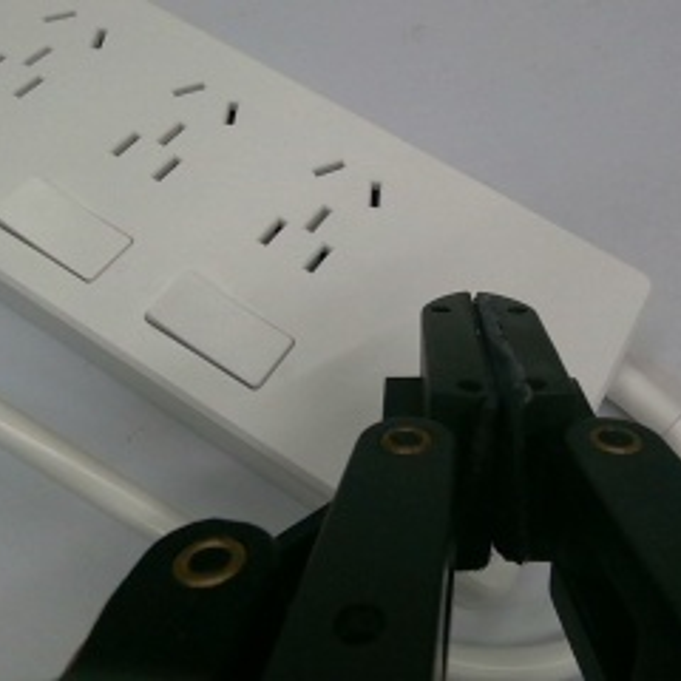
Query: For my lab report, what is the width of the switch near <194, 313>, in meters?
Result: about 0.013 m
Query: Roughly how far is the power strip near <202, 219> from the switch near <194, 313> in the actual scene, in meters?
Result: about 0.025 m
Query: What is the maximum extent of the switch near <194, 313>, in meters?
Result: about 0.028 m
